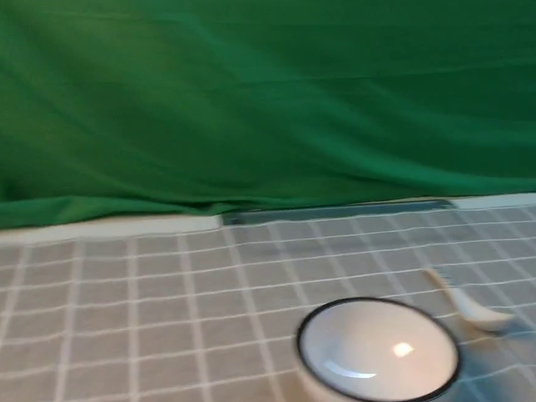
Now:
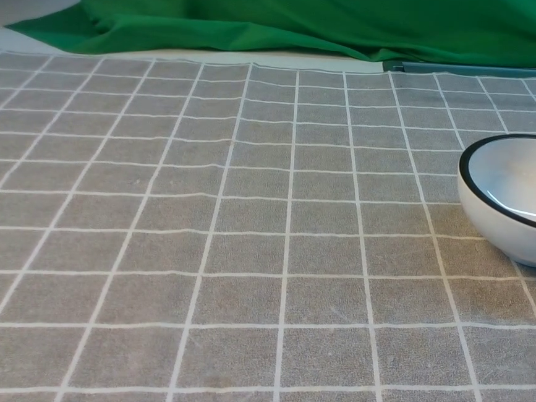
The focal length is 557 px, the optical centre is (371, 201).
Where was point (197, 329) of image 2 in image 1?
out of view
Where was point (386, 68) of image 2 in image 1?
[222, 222]
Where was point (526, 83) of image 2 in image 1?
[354, 222]
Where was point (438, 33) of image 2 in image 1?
[270, 182]
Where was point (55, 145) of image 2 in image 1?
out of view
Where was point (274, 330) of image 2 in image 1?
out of view
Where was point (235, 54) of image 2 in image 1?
[62, 227]
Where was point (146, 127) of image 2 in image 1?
out of view
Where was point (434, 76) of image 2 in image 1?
[269, 227]
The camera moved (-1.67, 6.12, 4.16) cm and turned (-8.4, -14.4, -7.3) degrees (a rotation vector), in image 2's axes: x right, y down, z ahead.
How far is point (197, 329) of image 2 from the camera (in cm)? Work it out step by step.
Match in image 1: out of view, so can't triangulate
Estimated depth ≈ 28.4 cm
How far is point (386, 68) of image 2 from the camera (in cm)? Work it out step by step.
Match in image 1: (222, 222)
Lens distortion: small
Without the rotation = (222, 222) rotated by (8.4, 14.4, 7.3) degrees = (368, 131)
Parallax in y = 131 - 68 = 63 px
Pixels from centre = 131 - 201 = -70 px
Depth = (focal length · move down - pixels from centre · move ahead) / parallax = (557 · 6.12 - (-70) · 4.16) / 63 = (3408.84 - (-291.2)) / 63 = 3700.04 / 63 = 58.7 cm
